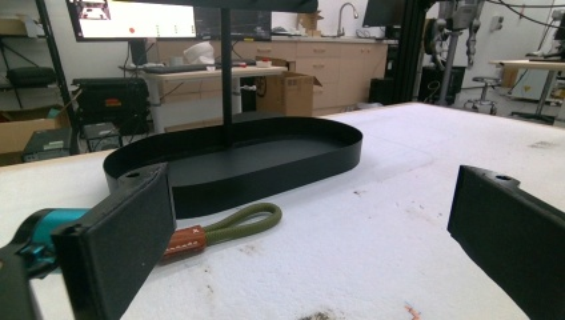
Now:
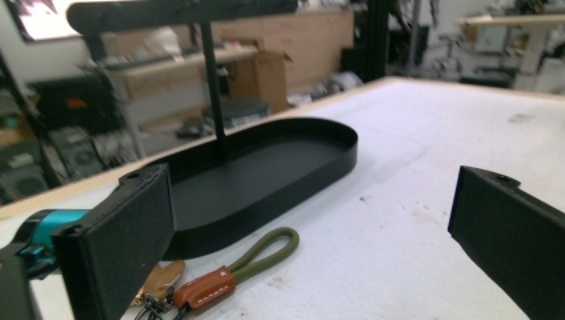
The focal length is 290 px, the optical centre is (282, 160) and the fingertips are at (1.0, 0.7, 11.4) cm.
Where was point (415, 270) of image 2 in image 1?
[395, 257]
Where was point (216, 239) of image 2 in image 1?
[199, 203]
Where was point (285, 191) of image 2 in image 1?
[277, 172]
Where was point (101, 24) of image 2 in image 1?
out of view
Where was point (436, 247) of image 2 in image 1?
[423, 241]
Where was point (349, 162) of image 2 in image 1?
[351, 160]
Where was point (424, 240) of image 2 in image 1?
[412, 234]
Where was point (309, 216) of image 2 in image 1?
[298, 200]
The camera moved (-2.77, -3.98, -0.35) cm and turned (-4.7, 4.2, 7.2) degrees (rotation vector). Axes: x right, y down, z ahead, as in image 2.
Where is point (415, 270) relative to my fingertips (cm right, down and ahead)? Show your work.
In image 1: (395, 257)
Lens distortion: small
With the camera's turn undone = (395, 257) rotated by (4.7, -4.2, -7.2) degrees = (378, 216)
Disparity in y = 216 − 270 = -54 px
Pixels from centre = 216 − 160 = 56 px
Depth = (focal length × move down − pixels from centre × move ahead) / disparity = (290 × (-3.98) − 56 × (-0.35)) / (-54) = (-1154.2 − (-19.6)) / (-54) = -1134.6 / (-54) = 21.0 cm
Right of the camera = (x − centre x) × depth / focal length = (415 − 282) × 21.0 / 290 = 9.6 cm
Down from the camera = (y − centre y) × depth / focal length = (270 − 160) × 21.0 / 290 = 8.0 cm
From the fingertips = (right, down, depth) − fingertips = (9.6, 8.0, 21.0) − (1.0, 0.7, 11.4) = (8.6, 7.3, 9.6) cm
Between the fingers? no
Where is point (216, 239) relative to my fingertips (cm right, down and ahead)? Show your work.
In image 1: (199, 203)
Lens distortion: small
With the camera's turn undone = (199, 203) rotated by (4.7, -4.2, -7.2) degrees = (181, 191)
Disparity in y = 191 − 239 = -48 px
Pixels from centre = 191 − 160 = 31 px
Depth = (focal length × move down − pixels from centre × move ahead) / disparity = (290 × (-3.98) − 31 × (-0.35)) / (-48) = (-1154.2 − (-10.85)) / (-48) = -1143.35 / (-48) = 23.8 cm
Right of the camera = (x − centre x) × depth / focal length = (216 − 282) × 23.8 / 290 = -5.4 cm
Down from the camera = (y − centre y) × depth / focal length = (239 − 160) × 23.8 / 290 = 6.5 cm
From the fingertips = (right, down, depth) − fingertips = (-5.4, 6.5, 23.8) − (1.0, 0.7, 11.4) = (-6.4, 5.8, 12.4) cm
Between the fingers? no
